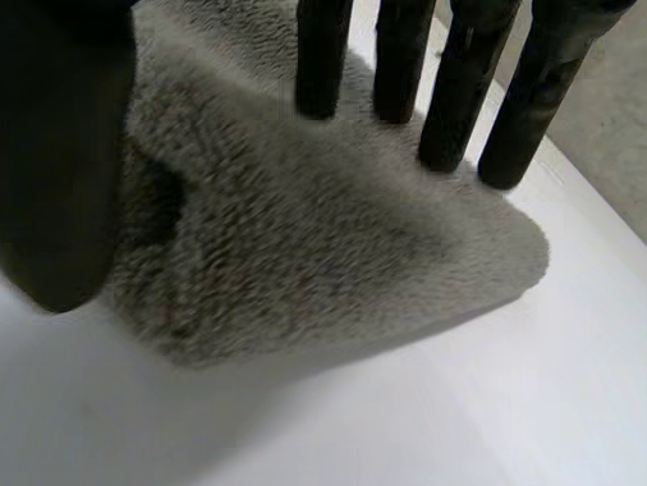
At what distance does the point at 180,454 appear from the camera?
0.715 ft

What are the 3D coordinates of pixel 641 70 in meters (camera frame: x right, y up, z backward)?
(0.373, 0.202, -0.601)

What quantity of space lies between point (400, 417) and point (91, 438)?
15.9 centimetres

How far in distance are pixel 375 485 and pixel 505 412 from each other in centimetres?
11.2

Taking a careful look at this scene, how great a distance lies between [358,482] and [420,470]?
39mm

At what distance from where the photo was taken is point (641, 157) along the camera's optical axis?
61.1cm

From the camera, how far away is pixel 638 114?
1.989 feet

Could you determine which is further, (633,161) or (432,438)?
(633,161)

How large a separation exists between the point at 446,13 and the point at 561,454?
624 millimetres

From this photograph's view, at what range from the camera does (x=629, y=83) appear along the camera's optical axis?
608mm

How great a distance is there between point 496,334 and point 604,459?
108 mm

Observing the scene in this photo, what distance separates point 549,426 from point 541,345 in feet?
0.203

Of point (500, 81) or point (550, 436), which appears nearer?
point (550, 436)

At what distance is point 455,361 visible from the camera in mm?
322

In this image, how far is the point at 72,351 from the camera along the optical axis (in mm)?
221

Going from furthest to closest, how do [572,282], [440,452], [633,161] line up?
[633,161] > [572,282] > [440,452]

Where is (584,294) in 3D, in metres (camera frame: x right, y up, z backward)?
(0.224, -0.044, -0.432)

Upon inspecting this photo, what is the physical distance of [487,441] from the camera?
11.72 inches

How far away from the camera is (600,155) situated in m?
0.637

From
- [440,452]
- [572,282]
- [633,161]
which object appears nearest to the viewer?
[440,452]

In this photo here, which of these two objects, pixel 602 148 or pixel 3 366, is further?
pixel 602 148

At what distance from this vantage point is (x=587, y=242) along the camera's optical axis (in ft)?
1.614

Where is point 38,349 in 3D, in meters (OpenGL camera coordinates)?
(-0.124, -0.047, -0.215)
